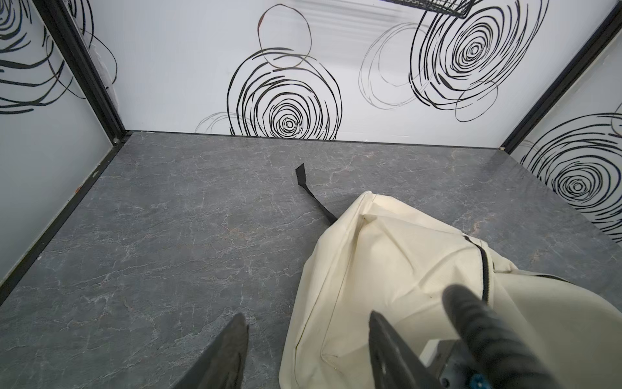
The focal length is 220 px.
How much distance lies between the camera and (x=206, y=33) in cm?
47.2

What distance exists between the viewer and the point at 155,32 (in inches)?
18.05

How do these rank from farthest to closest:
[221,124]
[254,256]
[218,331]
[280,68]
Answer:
[221,124] > [280,68] > [254,256] > [218,331]

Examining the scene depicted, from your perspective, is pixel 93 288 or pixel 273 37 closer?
pixel 93 288

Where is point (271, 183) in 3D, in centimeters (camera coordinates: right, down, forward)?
(-8.1, -2.5, 47.3)

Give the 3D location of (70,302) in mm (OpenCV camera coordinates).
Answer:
(-306, 127, 277)

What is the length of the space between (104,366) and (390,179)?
1.866ft

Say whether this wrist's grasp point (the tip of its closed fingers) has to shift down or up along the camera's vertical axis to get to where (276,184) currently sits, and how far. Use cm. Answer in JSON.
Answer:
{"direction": "up", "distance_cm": 7.5}

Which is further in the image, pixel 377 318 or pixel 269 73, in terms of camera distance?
pixel 269 73

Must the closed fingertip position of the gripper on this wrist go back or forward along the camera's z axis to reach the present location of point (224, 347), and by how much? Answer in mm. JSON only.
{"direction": "back", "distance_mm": 24}

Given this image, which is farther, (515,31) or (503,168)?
(503,168)

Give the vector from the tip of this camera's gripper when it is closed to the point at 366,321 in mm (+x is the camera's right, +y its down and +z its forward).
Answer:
(68, 87, 161)

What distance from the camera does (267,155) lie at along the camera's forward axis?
1.771 ft

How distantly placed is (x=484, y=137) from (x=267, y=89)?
727mm

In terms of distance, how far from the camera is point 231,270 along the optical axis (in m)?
0.34

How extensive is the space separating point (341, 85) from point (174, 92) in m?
0.42

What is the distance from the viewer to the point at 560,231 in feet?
1.63

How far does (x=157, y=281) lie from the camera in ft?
1.01

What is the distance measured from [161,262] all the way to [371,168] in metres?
0.48

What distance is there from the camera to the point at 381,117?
64.7cm

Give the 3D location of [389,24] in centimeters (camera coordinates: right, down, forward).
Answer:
(18.5, -37.0, 50.0)

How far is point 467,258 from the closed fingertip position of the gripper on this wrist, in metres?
0.25

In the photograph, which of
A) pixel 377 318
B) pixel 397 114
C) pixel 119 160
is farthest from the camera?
pixel 397 114

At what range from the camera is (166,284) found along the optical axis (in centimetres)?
30.8

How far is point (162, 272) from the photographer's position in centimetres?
31.7

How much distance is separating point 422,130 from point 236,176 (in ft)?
1.90

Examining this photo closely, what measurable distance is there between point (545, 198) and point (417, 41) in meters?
0.51
